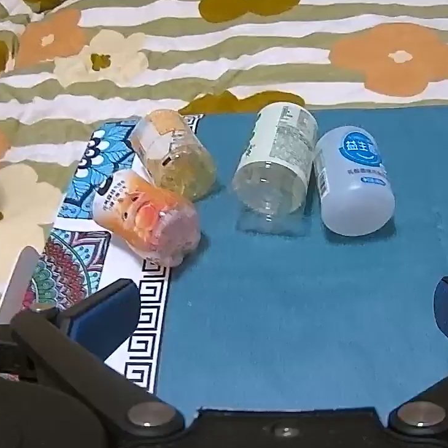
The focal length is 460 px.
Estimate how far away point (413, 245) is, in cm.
37.1
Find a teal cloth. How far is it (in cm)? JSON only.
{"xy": [321, 319], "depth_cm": 33.1}
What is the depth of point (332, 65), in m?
0.913
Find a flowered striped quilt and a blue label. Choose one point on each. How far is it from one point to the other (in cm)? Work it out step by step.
Flowered striped quilt: at (38, 67), depth ≈ 103.7 cm
Blue label: at (358, 147), depth ≈ 37.0 cm
Gap in the image plane ≈ 75.0 cm
Depth gap = 103.7 - 37.0 = 66.7 cm
Straight-line distance = sqrt(gap in the image plane^2 + depth gap^2) = sqrt(75.0^2 + 66.7^2) = 100.4 cm
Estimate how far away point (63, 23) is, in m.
1.152
